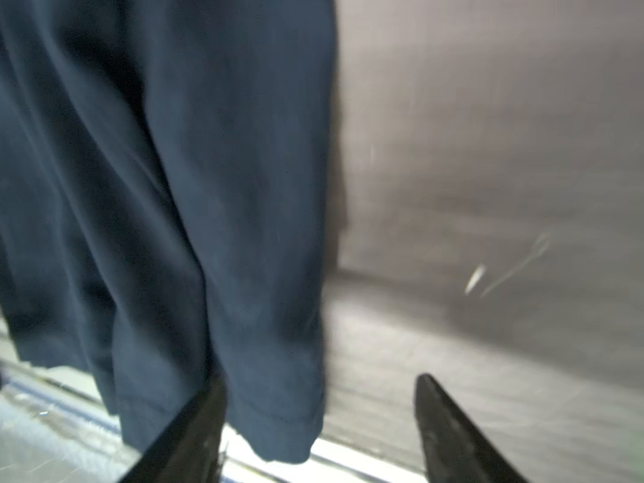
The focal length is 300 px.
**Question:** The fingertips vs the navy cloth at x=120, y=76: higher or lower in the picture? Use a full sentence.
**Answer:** The fingertips are lower in the picture.

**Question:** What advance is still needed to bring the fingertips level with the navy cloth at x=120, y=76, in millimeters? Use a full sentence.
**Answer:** Only counting the approach direction, the navy cloth at x=120, y=76 is forward of the fingertip plane by 54mm.

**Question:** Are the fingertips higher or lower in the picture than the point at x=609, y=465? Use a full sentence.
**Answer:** The fingertips are higher in the picture.

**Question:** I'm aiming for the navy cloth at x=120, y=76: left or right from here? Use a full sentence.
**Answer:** From the hand's current position, the navy cloth at x=120, y=76 is to the left.

